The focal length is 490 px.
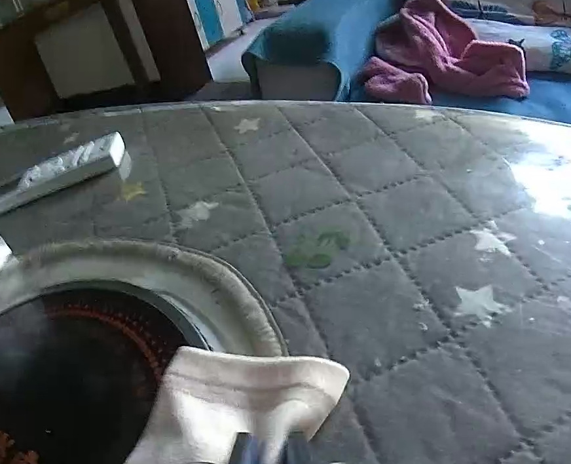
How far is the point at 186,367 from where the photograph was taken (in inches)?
7.44

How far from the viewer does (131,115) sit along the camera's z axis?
0.477 m

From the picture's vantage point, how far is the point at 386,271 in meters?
0.226

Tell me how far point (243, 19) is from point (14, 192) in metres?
3.423

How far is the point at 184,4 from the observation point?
2288 millimetres

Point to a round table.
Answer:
(496, 240)

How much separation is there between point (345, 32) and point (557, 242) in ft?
3.374

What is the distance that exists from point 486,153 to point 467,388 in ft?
0.570

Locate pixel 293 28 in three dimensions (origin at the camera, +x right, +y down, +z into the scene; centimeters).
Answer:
(2.0, -48.6, 108.3)

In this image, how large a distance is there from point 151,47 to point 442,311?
242.2 centimetres

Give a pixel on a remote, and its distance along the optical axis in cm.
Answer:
(58, 172), 38.0 cm

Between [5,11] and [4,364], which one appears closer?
[4,364]

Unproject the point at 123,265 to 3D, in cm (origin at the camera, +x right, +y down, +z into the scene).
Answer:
(-9.6, 1.8, 27.8)

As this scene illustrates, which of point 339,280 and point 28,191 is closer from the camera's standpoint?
point 339,280

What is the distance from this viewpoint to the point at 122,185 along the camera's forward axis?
0.357 metres

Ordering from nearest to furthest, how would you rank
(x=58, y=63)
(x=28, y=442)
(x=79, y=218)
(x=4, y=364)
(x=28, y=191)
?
(x=28, y=442), (x=4, y=364), (x=79, y=218), (x=28, y=191), (x=58, y=63)

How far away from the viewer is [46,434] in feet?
0.635

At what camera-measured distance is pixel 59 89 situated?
8.366 feet

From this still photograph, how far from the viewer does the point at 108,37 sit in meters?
2.239
